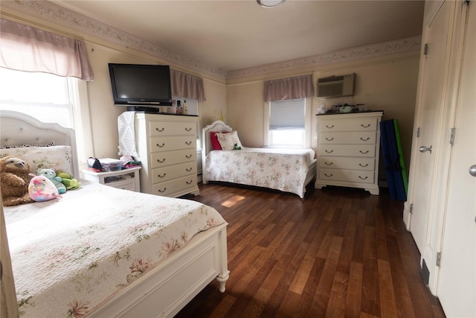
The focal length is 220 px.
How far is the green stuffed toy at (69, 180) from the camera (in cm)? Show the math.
Opposite edges: (59, 170), (75, 189)
Actual span: about 19.1 cm
Span in the image = sqrt((75 - 59)^2 + (189 - 170)^2) = 25 px
Distance from the camera = focal length * actual span / span in the image = 220 * 19.1 / 25 = 168.1 cm
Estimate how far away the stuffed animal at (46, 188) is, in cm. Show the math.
Opposite edges: (28, 195), (60, 195)
Actual span: about 21.4 cm
Span in the image = 60 - 28 = 32 px
Distance from the camera = focal length * actual span / span in the image = 220 * 21.4 / 32 = 147.1 cm
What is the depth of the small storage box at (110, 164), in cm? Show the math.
Opposite edges: (101, 165), (121, 163)
Actual span: about 21.7 cm
Span in the image = sqrt((121 - 101)^2 + (165 - 163)^2) = 20 px
Distance from the camera = focal length * actual span / span in the image = 220 * 21.7 / 20 = 238.7 cm
